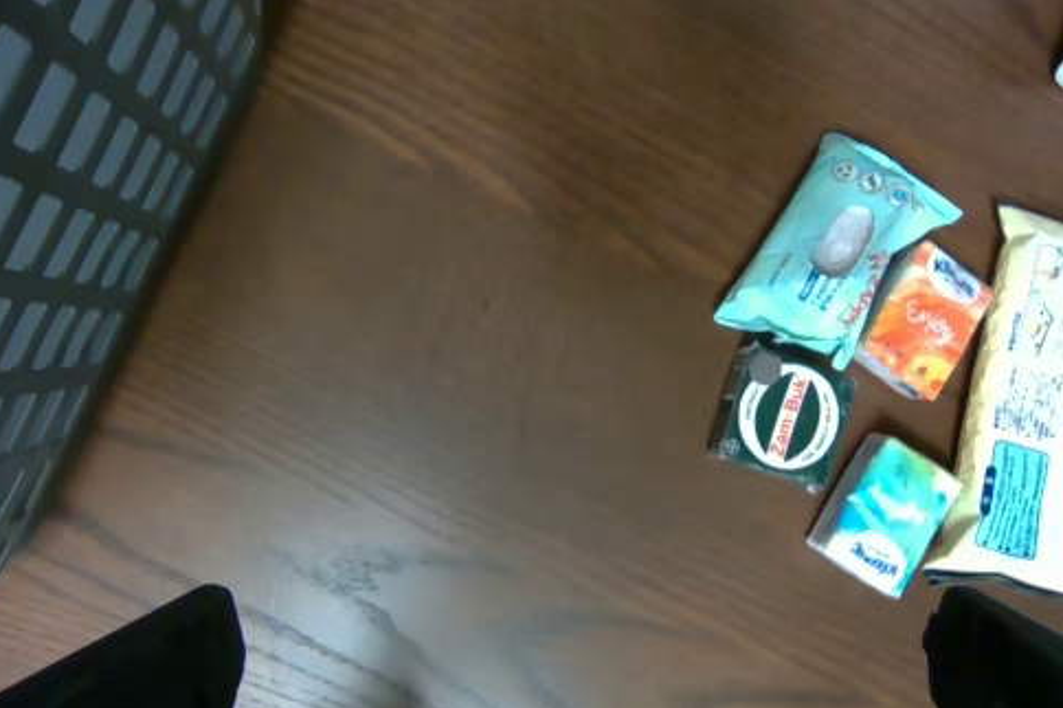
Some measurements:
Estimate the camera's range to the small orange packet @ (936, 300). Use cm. 38.1
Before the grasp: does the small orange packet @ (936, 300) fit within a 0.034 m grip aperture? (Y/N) N
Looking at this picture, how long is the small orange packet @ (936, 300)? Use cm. 7.5
